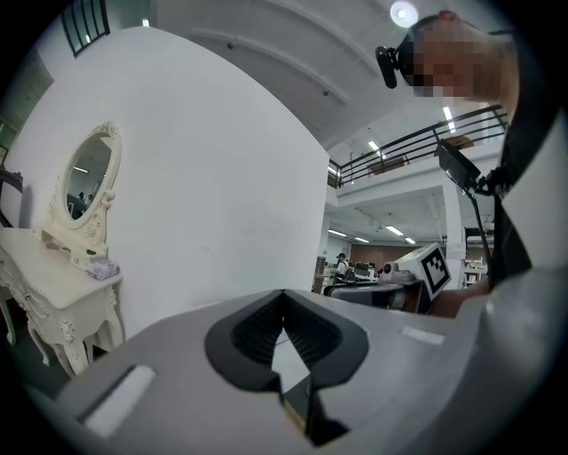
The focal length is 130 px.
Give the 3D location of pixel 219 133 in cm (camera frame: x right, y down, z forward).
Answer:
(-40.5, -59.9, 71.7)

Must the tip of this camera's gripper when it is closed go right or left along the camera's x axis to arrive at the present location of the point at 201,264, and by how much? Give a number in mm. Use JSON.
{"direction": "left", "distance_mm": 445}

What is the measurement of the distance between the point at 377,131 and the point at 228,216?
6.335m

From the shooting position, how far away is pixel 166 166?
0.575m

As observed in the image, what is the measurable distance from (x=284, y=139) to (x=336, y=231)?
15.643ft

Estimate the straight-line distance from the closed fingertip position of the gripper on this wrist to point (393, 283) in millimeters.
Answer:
183

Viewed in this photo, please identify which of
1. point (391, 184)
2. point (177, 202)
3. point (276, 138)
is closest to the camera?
point (177, 202)

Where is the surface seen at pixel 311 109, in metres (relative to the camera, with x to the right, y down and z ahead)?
(1.034, -4.138, 3.807)

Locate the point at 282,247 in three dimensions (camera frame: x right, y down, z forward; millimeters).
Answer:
(0, 137, 879)

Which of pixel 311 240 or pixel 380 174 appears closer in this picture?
pixel 311 240

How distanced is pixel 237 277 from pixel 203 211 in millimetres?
419

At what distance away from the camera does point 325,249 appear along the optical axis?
4713 mm

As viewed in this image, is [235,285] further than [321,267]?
No

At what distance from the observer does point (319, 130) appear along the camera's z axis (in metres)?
4.567

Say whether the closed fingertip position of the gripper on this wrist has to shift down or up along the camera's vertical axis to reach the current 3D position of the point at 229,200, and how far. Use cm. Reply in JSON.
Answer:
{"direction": "up", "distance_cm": 20.6}

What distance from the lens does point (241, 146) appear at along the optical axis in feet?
2.567

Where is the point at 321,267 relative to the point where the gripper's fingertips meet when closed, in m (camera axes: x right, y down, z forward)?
(1.370, 1.371, 4.428)

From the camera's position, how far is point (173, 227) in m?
0.592

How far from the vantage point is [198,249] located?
2.127 feet

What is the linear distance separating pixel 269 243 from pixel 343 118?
5.126m

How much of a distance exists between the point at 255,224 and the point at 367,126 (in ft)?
19.763

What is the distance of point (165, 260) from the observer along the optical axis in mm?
561

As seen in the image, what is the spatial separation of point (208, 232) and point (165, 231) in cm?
23.1

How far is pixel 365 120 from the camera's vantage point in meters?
3.013

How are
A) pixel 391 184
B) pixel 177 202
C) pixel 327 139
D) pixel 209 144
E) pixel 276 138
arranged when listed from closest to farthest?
pixel 177 202 → pixel 209 144 → pixel 276 138 → pixel 391 184 → pixel 327 139

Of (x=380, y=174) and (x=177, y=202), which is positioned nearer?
(x=177, y=202)

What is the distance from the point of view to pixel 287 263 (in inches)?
35.14
